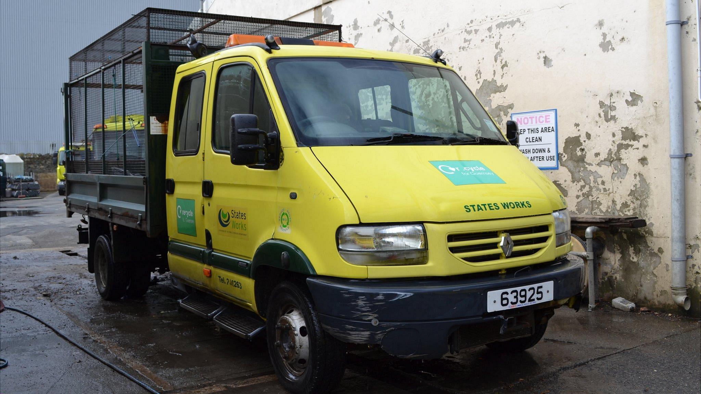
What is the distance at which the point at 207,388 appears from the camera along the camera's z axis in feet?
14.6

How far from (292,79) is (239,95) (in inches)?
20.7

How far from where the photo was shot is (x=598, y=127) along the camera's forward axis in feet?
22.7

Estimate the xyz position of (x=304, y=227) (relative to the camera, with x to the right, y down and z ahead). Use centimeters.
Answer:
(-28, 19, 387)

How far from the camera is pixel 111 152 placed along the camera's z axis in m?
6.92

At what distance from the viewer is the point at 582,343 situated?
546cm

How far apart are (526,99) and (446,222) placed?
450 cm

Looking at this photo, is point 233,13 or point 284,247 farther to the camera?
point 233,13

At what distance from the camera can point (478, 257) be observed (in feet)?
12.3

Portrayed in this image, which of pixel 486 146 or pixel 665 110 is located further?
pixel 665 110

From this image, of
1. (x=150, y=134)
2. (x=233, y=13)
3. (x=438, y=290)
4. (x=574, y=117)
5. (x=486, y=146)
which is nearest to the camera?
(x=438, y=290)

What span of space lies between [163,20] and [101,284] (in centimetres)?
323

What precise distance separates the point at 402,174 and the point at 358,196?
13.8 inches

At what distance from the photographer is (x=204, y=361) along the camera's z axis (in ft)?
16.7

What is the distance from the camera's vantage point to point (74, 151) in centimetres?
824

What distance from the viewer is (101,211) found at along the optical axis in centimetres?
715

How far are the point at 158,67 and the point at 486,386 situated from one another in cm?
394

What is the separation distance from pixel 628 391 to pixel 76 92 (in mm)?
7117

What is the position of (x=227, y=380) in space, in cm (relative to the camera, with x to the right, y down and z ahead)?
(-88, 131, 462)

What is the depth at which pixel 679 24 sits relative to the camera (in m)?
6.11

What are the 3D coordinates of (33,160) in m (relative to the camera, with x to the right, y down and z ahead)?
(-17.50, -2.03, 35.56)

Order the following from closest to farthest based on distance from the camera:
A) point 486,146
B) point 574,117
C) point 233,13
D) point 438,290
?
point 438,290
point 486,146
point 574,117
point 233,13

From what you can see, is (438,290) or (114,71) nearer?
(438,290)
